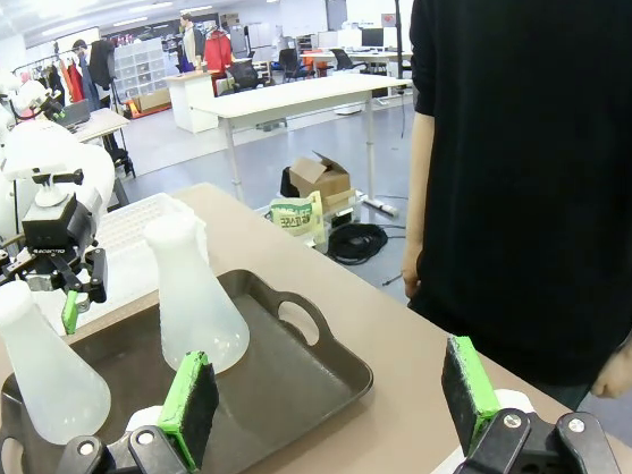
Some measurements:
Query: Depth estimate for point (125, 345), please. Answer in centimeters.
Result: ~47.9 cm
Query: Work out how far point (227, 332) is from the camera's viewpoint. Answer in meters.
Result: ~0.431 m
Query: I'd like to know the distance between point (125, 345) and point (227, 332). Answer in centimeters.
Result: ~16.1 cm
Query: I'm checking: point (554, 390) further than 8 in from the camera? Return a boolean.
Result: True
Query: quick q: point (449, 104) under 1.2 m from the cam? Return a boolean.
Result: True
